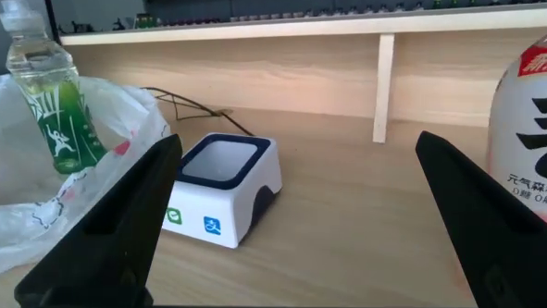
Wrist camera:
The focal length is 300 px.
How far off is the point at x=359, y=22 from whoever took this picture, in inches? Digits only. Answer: 15.9
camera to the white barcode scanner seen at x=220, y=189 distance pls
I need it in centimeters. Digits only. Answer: 28.1
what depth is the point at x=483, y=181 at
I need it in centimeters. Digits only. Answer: 8.8
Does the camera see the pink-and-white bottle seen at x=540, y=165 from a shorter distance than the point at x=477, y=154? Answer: Yes
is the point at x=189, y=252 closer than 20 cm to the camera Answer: No
